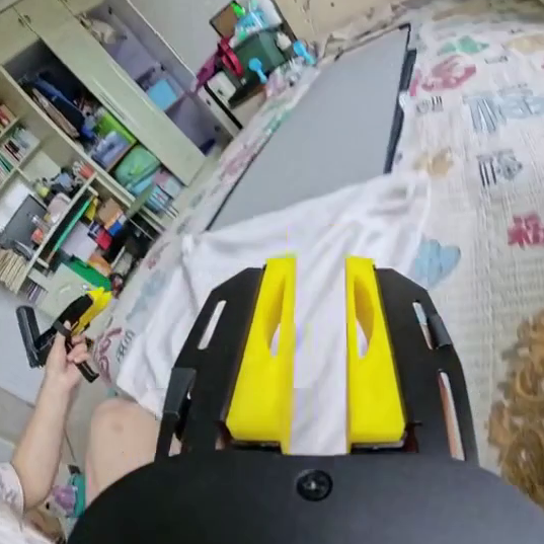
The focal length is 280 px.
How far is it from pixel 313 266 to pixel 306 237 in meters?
0.104

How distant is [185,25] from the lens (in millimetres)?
2586

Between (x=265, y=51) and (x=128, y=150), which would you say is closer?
(x=265, y=51)

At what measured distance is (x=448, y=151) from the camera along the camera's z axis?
555 mm

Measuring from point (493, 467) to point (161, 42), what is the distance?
446.3cm

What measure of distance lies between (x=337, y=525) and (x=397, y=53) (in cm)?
171.0

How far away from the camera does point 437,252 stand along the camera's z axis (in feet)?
1.459

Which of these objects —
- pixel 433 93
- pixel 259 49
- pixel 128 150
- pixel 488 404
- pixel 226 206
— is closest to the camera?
pixel 488 404

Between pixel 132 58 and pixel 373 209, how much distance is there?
422.4 cm

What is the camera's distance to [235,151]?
5.626 ft

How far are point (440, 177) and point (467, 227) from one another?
0.165 metres

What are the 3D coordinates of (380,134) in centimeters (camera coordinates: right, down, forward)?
(31.3, -41.5, 75.1)

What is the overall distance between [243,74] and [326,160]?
2.551 m

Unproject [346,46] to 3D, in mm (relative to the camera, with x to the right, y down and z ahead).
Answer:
(520, -1778, 1772)

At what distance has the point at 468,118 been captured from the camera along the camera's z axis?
1.853 ft

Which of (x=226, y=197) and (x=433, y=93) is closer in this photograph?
(x=433, y=93)

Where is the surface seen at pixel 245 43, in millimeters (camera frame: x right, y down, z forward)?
(-352, -2274, 2337)

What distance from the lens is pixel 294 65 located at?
2.114m

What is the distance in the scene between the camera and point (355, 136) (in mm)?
836

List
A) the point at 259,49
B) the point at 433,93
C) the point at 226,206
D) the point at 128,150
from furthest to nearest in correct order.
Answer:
the point at 128,150 > the point at 259,49 > the point at 226,206 > the point at 433,93

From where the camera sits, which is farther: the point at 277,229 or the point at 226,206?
the point at 226,206

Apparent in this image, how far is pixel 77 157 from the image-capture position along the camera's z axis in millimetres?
2894

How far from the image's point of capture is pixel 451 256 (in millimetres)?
421
